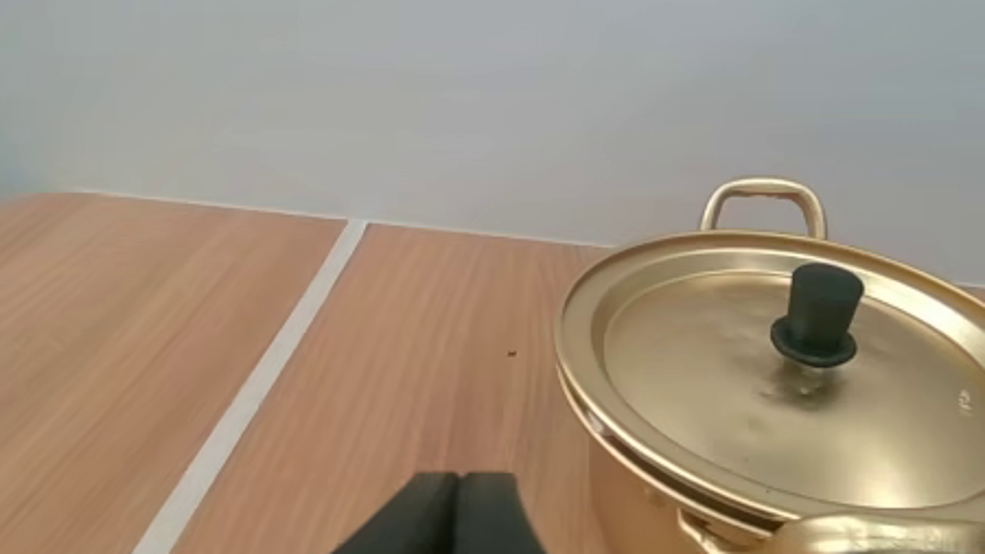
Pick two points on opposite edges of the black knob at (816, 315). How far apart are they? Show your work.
Physical size: about 3.4 cm
Edges: (809, 366), (824, 262)
Size in pixels = sqrt((824 - 809)^2 + (366 - 262)^2) = 105 px
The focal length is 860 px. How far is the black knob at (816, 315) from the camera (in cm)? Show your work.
Depth = focal length * physical size / size in pixels = 860 * 3.4 / 105 = 27.8 cm
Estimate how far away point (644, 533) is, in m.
0.26
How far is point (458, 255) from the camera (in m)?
0.48
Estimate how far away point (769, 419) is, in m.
0.25
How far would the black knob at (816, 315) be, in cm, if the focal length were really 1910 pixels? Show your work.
Depth = focal length * physical size / size in pixels = 1910 * 3.4 / 105 = 61.8 cm
